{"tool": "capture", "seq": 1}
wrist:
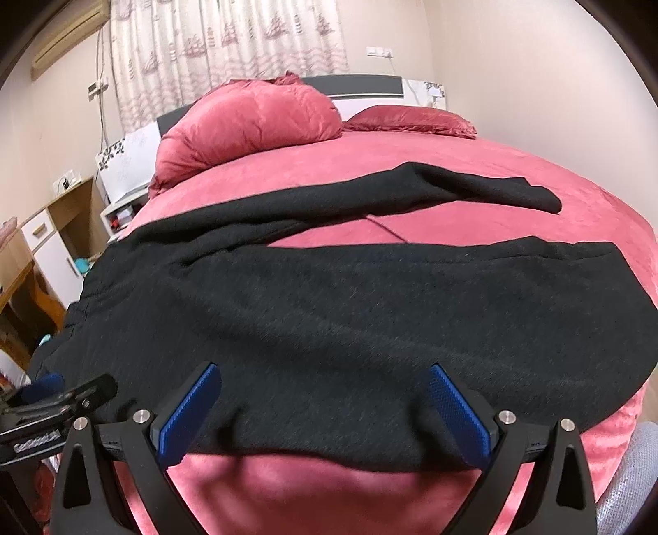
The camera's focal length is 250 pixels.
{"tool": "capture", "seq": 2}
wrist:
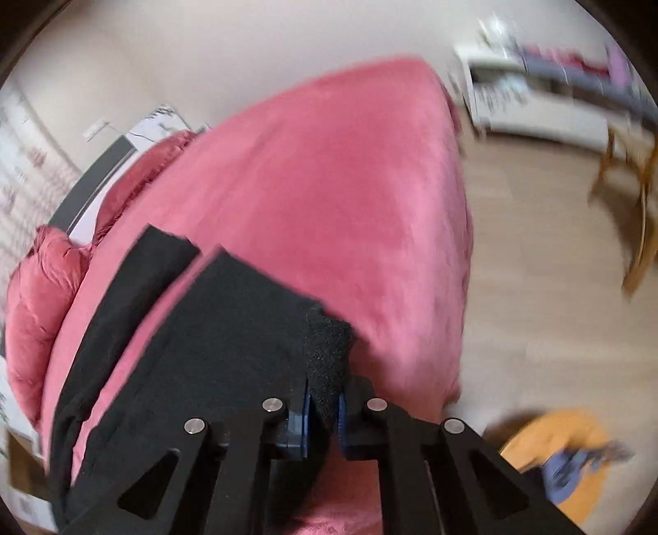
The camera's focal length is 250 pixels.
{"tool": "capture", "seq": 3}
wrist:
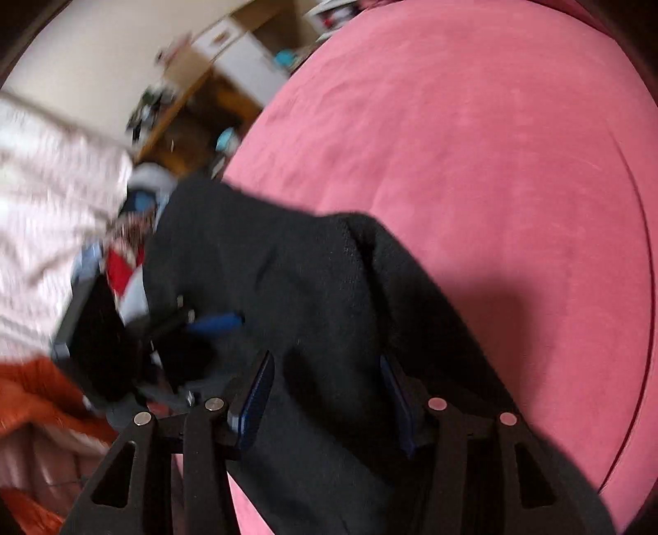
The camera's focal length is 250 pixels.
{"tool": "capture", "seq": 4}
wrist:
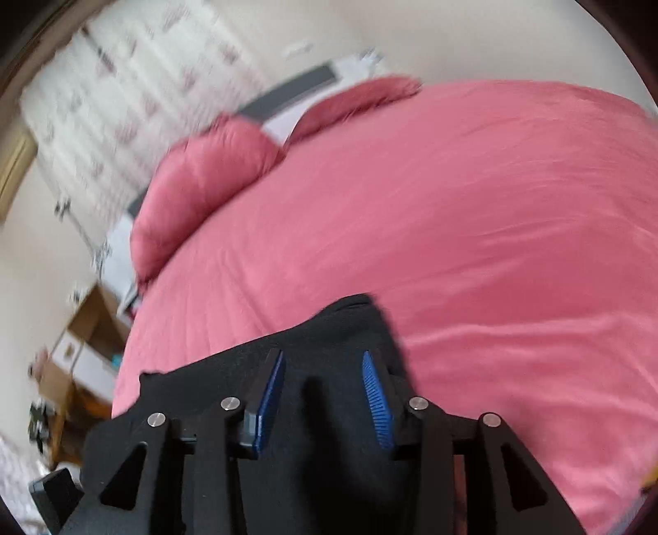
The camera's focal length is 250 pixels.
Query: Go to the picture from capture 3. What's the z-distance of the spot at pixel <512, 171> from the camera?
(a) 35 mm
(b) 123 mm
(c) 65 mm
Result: (b)
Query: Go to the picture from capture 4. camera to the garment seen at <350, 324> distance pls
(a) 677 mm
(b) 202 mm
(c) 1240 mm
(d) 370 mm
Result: (b)
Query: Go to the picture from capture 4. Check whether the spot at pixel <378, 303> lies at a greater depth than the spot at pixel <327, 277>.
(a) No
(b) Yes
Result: (a)
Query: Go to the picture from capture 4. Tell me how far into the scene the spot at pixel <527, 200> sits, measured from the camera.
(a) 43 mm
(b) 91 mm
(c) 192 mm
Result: (c)
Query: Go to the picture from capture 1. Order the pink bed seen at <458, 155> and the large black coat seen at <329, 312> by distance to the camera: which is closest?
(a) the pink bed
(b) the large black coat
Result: (b)
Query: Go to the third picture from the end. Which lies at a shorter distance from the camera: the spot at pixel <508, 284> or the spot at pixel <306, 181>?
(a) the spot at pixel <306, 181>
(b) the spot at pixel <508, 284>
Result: (a)
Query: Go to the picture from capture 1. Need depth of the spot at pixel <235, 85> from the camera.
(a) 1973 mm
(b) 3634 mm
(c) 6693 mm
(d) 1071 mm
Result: (d)
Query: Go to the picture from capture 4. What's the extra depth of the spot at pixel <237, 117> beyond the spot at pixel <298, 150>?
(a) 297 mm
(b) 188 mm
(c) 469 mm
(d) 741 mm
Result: (a)
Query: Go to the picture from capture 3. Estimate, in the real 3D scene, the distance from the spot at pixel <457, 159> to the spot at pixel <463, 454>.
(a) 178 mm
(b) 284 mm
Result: (a)
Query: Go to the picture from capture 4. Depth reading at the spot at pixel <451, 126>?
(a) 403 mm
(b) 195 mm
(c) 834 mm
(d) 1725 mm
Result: (a)
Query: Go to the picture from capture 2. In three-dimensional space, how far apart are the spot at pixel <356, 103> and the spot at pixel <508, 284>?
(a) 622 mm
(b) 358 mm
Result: (a)
